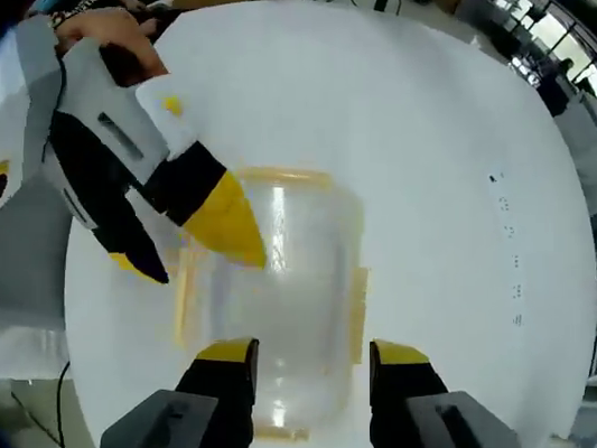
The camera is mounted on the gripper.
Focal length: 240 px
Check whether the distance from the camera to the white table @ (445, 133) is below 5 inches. No
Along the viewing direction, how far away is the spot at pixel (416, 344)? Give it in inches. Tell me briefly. Roughly 7.7 inches.
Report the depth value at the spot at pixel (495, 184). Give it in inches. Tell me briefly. 10.3 inches from the camera.
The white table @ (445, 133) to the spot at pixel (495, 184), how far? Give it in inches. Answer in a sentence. It's about 4.3 inches.
